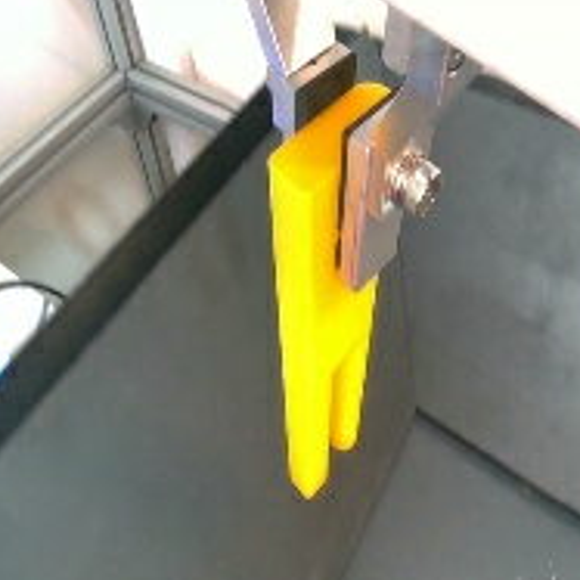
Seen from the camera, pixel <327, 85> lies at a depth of 13.4 centimetres.
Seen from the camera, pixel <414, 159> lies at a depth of 11.7 centimetres.
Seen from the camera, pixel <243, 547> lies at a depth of 30.1 centimetres.
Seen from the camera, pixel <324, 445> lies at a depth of 21.2 centimetres.
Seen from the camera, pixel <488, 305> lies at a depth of 38.0 centimetres.
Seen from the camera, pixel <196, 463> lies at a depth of 29.1 centimetres.
